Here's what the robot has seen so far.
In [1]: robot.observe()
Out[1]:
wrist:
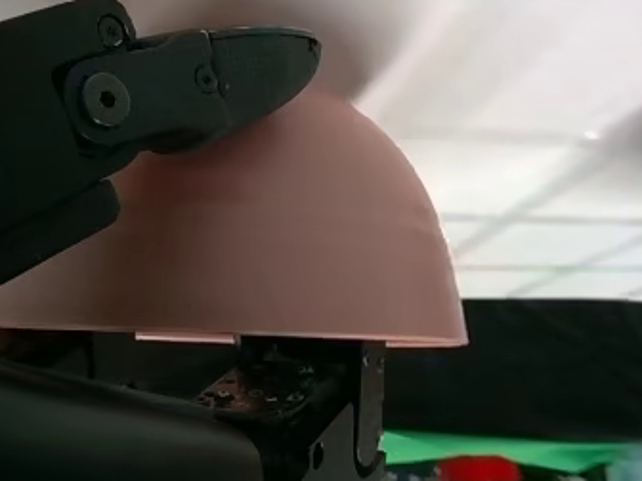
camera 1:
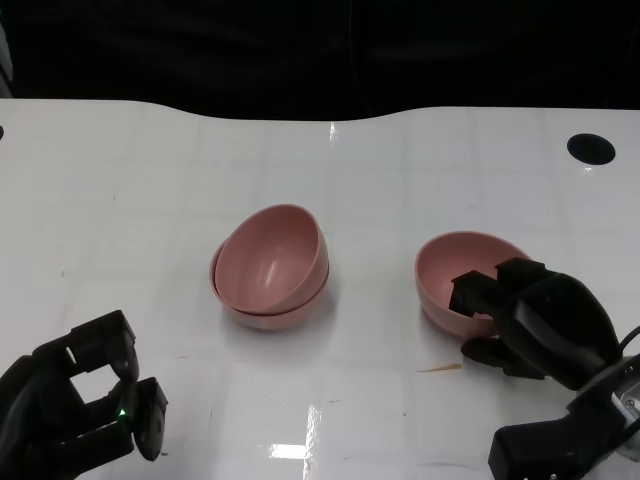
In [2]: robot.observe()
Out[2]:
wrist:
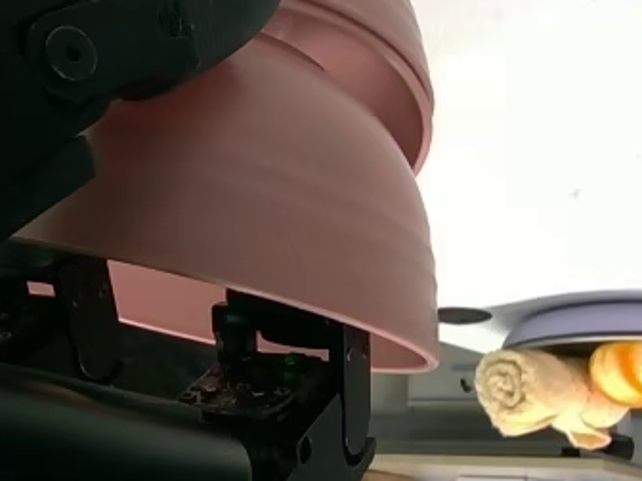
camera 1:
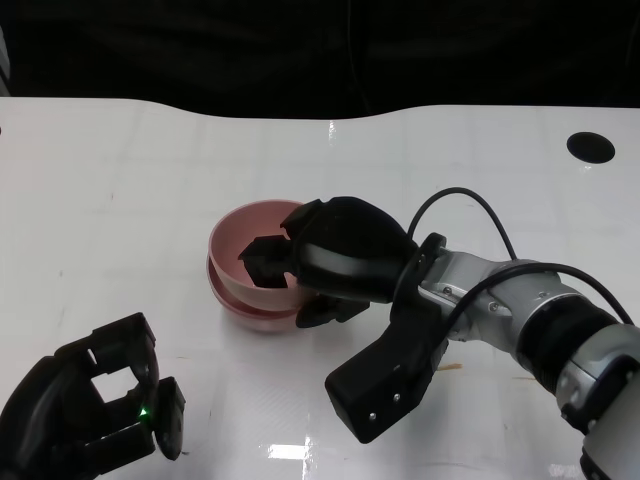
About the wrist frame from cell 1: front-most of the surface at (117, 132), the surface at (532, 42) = The surface at (117, 132).
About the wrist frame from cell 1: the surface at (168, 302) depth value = 0.13 metres.
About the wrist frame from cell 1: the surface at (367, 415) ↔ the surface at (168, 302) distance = 0.05 metres.
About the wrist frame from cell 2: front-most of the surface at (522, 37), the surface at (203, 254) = The surface at (203, 254).
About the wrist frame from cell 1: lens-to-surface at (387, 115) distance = 0.23 metres.
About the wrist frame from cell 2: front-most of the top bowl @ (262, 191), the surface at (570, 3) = The top bowl @ (262, 191).
